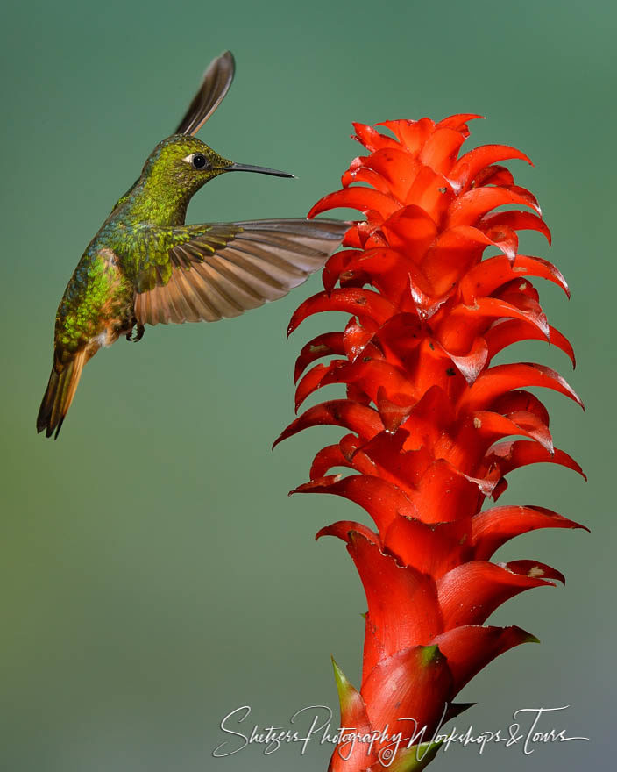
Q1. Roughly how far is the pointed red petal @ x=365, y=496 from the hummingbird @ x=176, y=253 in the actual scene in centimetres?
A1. 9.6

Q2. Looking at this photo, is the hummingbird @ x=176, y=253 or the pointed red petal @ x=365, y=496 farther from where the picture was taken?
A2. hummingbird

